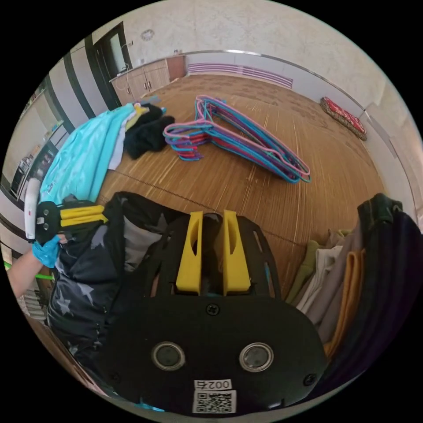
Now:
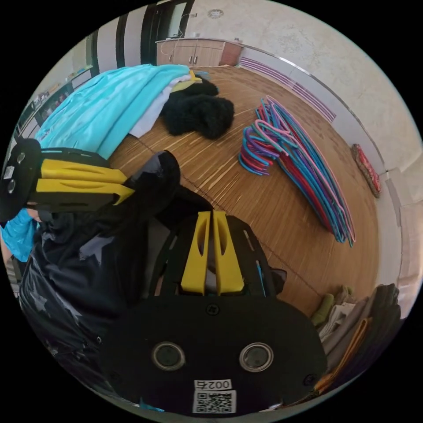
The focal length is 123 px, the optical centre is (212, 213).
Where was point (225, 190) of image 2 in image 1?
[170, 180]
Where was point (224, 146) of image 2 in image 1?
[169, 152]
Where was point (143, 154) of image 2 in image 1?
[119, 178]
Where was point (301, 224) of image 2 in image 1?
[246, 182]
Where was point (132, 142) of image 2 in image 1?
[111, 173]
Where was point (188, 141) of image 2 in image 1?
[144, 159]
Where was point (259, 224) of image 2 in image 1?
[199, 193]
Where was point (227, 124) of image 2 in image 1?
hidden
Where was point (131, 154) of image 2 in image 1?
[112, 181]
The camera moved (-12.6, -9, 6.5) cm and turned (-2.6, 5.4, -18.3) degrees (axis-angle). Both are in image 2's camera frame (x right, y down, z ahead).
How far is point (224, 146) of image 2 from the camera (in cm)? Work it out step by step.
Match in image 1: (169, 152)
Lens distortion: too large to triangulate
Depth by eye ≈ 25.7 cm
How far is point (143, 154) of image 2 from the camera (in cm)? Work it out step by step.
Match in image 1: (119, 178)
Lens distortion: too large to triangulate
Depth by eye ≈ 21.1 cm
